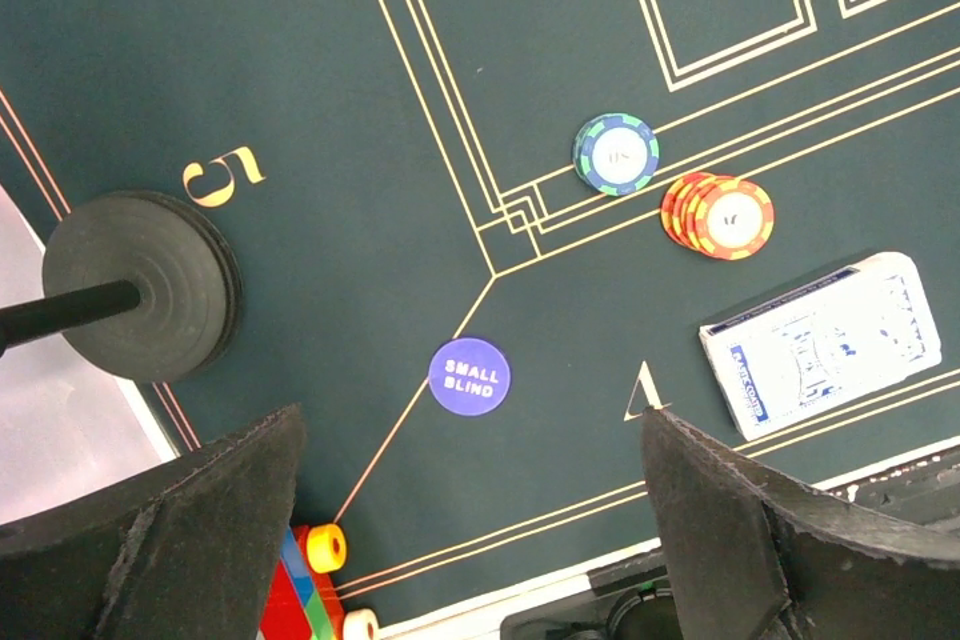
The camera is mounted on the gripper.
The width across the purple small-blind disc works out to 4.8 cm.
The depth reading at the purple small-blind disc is 33.5 cm.
